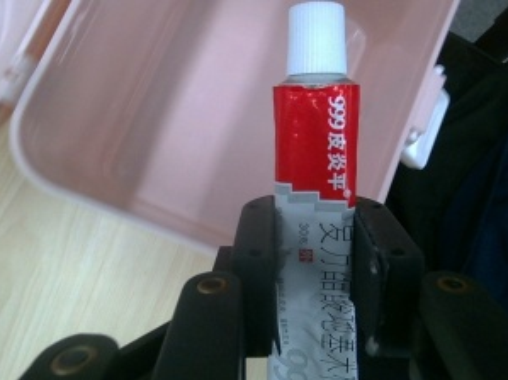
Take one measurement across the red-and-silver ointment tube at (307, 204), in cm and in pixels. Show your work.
Actual span ≈ 2.0 cm
Endpoints: (276, 204), (354, 204)
Span in pixels = 354 - 276 = 78 px
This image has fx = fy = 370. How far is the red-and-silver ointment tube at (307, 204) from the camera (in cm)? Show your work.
Depth = focal length * actual span / span in pixels = 370 * 2.0 / 78 = 9.5 cm
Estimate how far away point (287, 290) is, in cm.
9.8
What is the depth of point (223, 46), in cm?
28.5
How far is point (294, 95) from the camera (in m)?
0.090
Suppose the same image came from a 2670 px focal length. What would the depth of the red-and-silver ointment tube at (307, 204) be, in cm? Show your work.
Depth = focal length * actual span / span in pixels = 2670 * 2.0 / 78 = 68.5 cm
